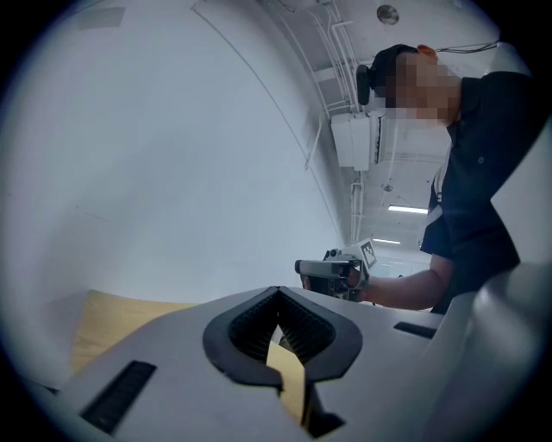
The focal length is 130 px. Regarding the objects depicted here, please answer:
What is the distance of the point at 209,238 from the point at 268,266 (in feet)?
1.779

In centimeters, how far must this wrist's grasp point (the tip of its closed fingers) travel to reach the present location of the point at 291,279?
135.5

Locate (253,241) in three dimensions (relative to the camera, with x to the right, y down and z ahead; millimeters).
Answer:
(-147, 130, 807)

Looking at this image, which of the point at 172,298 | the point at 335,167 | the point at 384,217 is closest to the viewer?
the point at 172,298

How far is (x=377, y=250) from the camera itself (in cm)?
554.0

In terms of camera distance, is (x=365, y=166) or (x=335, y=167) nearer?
(x=365, y=166)

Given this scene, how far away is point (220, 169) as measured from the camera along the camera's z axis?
1.887 feet

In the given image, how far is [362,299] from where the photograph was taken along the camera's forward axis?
0.236 m

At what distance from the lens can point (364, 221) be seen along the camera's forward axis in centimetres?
516.2

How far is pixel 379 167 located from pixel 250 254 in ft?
11.585

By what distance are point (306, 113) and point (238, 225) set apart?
1.524 metres

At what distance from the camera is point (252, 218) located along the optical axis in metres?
0.782

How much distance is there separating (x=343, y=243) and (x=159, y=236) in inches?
228.64

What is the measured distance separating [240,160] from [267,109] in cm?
50.4

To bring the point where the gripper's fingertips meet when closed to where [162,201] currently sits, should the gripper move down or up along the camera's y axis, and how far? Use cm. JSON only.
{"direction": "up", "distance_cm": 12.4}

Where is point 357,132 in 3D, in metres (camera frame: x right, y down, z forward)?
(1.094, -1.193, 1.397)

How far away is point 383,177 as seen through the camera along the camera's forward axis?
109.38 inches

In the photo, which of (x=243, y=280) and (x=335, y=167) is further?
(x=335, y=167)

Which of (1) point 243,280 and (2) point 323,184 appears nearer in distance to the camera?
(1) point 243,280

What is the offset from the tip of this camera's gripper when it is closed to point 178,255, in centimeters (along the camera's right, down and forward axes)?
(-40.9, 8.8, 34.4)

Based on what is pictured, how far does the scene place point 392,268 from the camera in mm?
4870

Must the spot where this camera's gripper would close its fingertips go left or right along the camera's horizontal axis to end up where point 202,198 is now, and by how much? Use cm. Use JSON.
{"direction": "left", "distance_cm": 33.3}

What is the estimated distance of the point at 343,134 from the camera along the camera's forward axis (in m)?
1.502

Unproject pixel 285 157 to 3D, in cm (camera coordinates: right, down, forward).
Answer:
(7.0, -51.8, 100.6)

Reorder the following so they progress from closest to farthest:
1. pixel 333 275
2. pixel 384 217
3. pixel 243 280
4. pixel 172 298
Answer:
pixel 333 275 → pixel 172 298 → pixel 243 280 → pixel 384 217

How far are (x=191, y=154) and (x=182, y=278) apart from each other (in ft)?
1.730

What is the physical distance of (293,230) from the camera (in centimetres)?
124.1
